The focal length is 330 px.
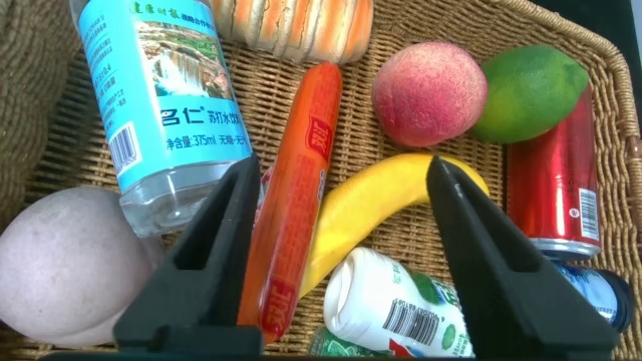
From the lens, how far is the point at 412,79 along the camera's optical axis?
0.190 meters

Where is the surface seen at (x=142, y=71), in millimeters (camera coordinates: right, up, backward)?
(-75, 48, -138)

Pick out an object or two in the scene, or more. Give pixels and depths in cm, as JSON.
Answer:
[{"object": "banana", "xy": [390, 205], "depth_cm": 19.5}, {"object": "red sausage", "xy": [300, 201], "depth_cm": 15.9}]

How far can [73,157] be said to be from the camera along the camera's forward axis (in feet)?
0.588

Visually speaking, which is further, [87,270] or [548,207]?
[548,207]

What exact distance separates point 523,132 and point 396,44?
121mm

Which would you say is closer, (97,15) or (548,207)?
(97,15)

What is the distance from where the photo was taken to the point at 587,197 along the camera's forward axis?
8.82 inches

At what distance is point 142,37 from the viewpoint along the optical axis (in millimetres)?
140

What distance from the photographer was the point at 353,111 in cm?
24.3

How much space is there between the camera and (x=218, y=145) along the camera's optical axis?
0.482 feet

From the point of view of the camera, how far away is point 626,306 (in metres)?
0.213

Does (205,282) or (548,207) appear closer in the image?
(205,282)

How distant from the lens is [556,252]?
222mm

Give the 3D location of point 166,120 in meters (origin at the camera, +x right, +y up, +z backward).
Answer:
(-0.065, 0.027, -0.137)

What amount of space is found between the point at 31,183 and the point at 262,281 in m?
0.133

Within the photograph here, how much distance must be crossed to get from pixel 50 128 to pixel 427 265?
0.249 metres

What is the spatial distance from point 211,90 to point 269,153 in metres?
0.069
